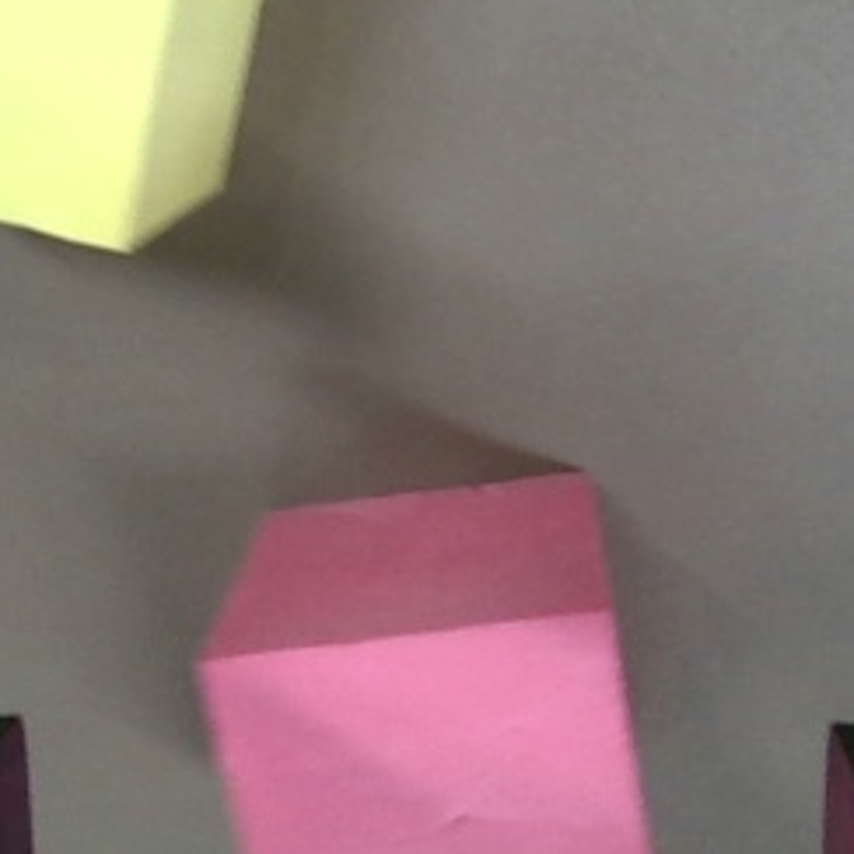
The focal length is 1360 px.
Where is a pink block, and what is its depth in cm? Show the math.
Location: (411, 677)
Endpoints: (226, 777), (627, 715)
Size in pixels = √((627 − 226)² + (777 − 715)²) = 406 px
Real size ≈ 5.8 cm
Depth = focal length × real size ÷ size in pixels = 1360 × 5.8 ÷ 406 = 19.4 cm
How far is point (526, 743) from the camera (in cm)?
19.3
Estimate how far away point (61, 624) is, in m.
0.26
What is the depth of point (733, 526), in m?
0.25
